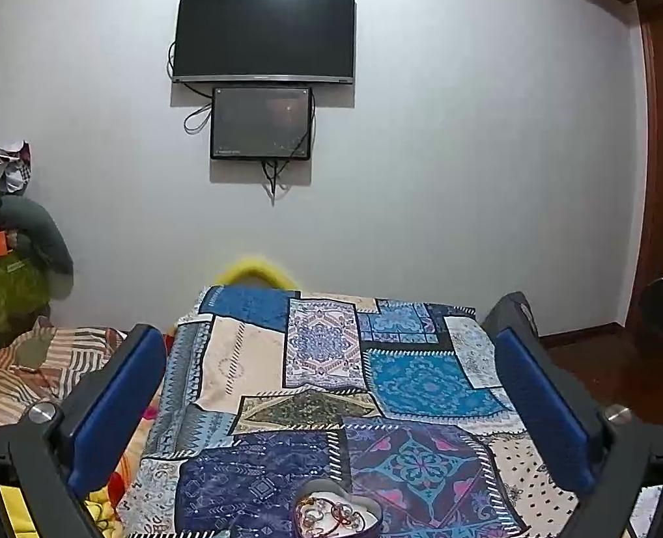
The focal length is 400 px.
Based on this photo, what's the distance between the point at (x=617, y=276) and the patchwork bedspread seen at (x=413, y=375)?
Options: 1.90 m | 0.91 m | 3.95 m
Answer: 1.90 m
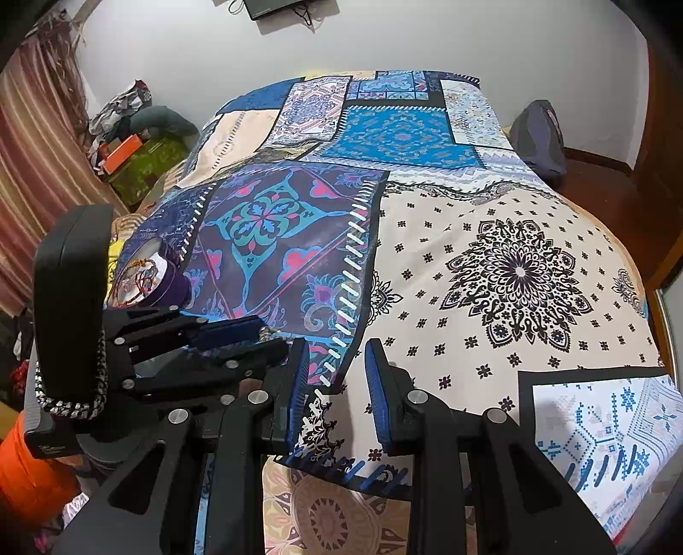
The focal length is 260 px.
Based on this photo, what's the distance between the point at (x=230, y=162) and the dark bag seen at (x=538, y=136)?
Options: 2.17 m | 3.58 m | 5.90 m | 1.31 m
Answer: 1.31 m
